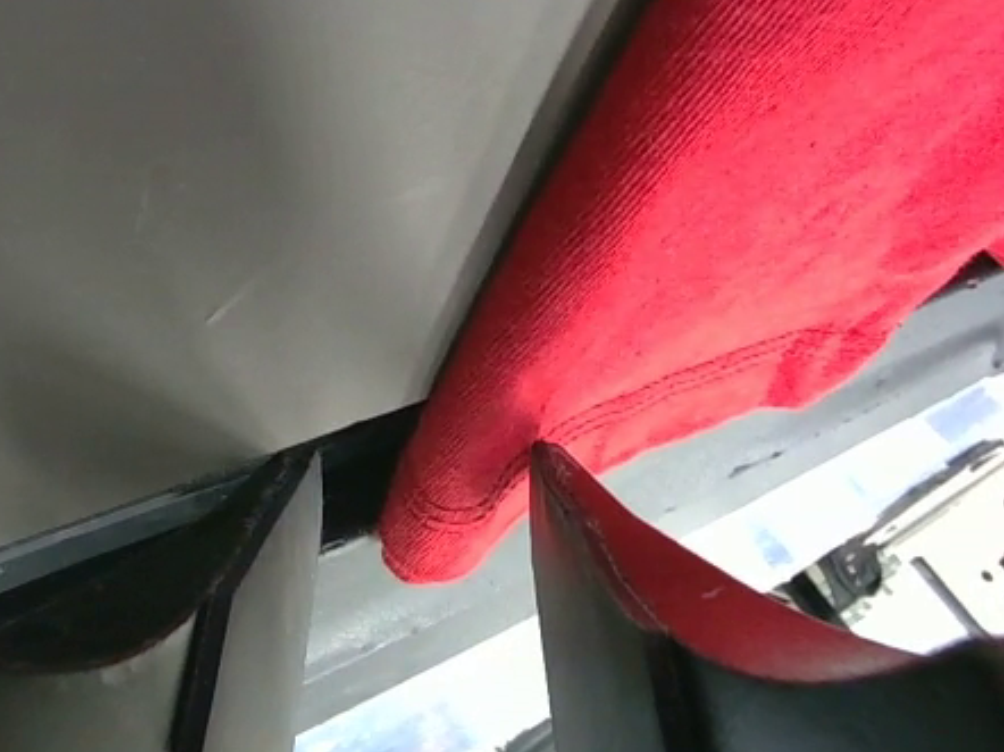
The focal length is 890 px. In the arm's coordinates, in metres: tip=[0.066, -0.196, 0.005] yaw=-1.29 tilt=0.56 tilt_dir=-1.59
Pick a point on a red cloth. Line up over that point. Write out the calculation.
Red cloth: pixel (871, 80)
Where the gripper would land: (421, 463)
Offset right in the image ≈ 0.053 m
Offset up in the image ≈ 0.067 m
Image right, in the arm's axes = (cos(yaw), sin(yaw)) = (cos(-1.29), sin(-1.29)) = (0.277, -0.961)
Image up, in the arm's axes = (-sin(yaw), cos(yaw)) = (0.961, 0.277)
Move = offset right × image right + offset up × image up = 0.053 × (0.277, -0.961) + 0.067 × (0.961, 0.277) = (0.079, -0.032) m
Target = tip + move = (0.066, -0.196) + (0.079, -0.032) = (0.145, -0.228) m
Length of the move = √(0.079² + (-0.032)²) = 0.085 m
Lined up before the move (within 0.02 m)? 0.085 ≥ 0.02, so no
